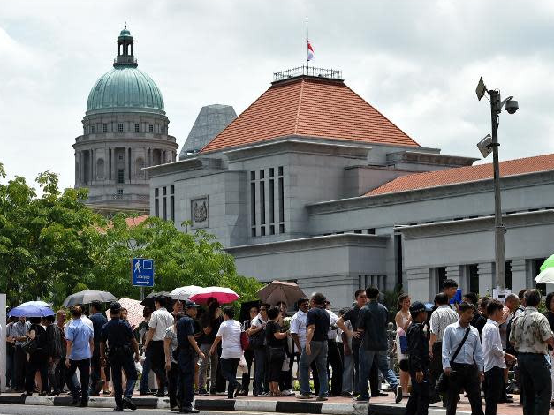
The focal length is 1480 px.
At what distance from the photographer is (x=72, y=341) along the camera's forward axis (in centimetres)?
2376

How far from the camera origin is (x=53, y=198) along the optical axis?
185ft

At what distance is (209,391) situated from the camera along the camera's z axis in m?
27.3

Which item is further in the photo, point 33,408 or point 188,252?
point 188,252

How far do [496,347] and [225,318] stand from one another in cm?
893

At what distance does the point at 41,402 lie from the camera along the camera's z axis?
2588 centimetres

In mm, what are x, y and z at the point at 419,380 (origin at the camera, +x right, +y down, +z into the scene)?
(1665, 2022, 17286)

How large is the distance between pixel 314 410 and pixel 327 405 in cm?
27

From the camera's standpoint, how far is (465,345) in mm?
17886

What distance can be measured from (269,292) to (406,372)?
483 inches

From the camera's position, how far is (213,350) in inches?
1015

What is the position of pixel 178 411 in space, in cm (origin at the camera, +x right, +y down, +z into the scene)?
(-149, 309, 2237)

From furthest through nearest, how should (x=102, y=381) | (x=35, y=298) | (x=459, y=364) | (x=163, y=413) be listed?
(x=35, y=298) > (x=102, y=381) > (x=163, y=413) > (x=459, y=364)

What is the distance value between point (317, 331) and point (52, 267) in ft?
108

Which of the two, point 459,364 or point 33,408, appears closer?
point 459,364

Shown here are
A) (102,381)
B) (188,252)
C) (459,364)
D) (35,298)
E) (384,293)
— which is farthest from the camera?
(384,293)

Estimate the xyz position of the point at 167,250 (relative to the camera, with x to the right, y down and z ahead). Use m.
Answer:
(-4.76, 1.86, 64.08)

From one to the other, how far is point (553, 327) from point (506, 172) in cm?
5763

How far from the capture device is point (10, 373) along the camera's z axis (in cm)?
2995

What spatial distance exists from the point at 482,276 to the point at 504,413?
4994 centimetres

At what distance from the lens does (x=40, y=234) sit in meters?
54.9

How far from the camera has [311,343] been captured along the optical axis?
23.6 meters

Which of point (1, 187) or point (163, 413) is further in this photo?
point (1, 187)
